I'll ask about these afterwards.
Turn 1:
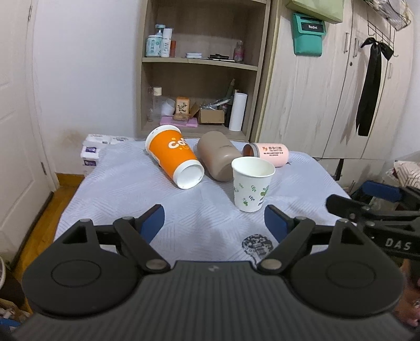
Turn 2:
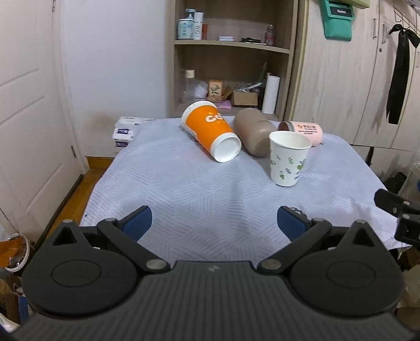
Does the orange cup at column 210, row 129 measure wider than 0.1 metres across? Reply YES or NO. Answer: NO
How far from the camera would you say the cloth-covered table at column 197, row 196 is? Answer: From where the picture was taken, the cloth-covered table at column 197, row 196 is about 0.297 metres away.
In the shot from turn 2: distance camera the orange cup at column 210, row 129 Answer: By my estimate, the orange cup at column 210, row 129 is 0.366 metres from the camera.
